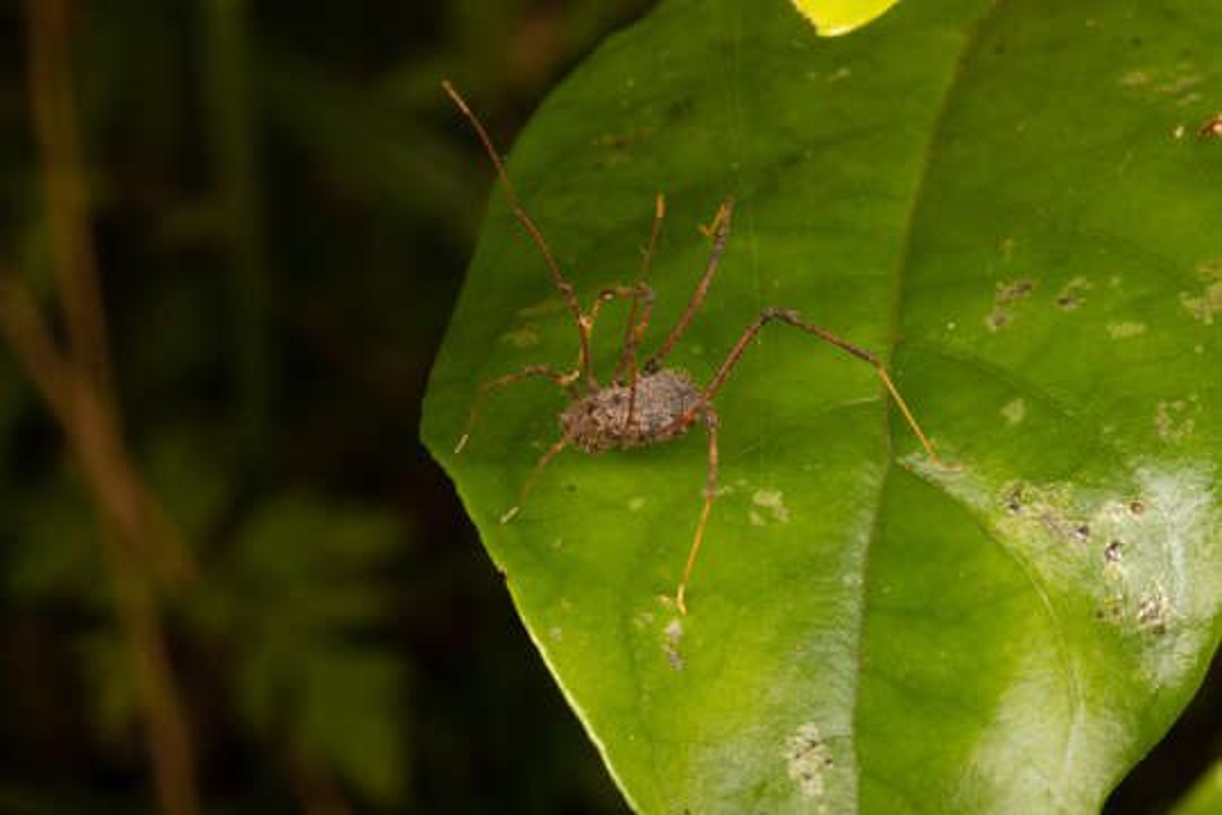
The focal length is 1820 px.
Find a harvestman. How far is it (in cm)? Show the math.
Position in the image: (646, 385)
Endpoints: (442, 82), (953, 472)
Apparent span = √((953 - 442)² + (472 - 82)²) = 643 px
Actual span ≈ 2.5 cm
Depth = focal length · actual span / apparent span = 1820 · 2.5 / 643 = 7.1 cm
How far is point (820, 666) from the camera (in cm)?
5.8
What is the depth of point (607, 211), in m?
0.068
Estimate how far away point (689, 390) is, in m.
0.071
